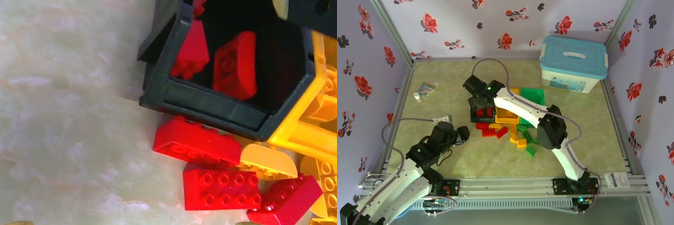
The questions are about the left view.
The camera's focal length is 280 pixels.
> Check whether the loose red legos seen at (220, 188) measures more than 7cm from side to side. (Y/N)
N
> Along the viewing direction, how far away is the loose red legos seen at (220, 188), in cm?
about 22.4cm
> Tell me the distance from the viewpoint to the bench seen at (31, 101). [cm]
about 20.6cm
